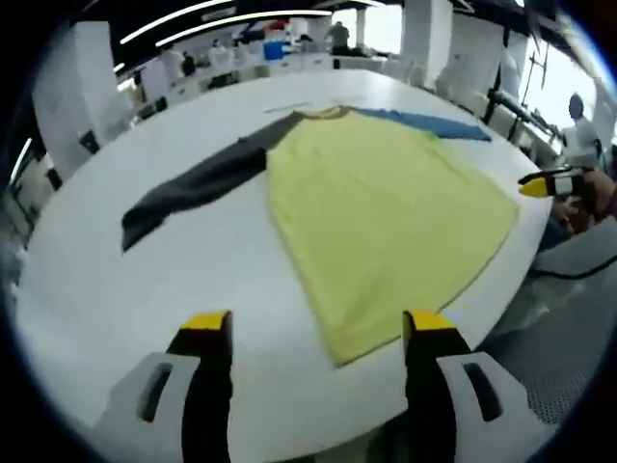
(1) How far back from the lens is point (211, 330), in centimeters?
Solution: About 8.1 cm
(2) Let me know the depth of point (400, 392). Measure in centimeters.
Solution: About 11.1 cm
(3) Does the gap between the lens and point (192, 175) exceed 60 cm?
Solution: No
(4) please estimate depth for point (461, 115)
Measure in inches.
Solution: About 20.9 in
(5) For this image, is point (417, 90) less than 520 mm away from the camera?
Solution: No
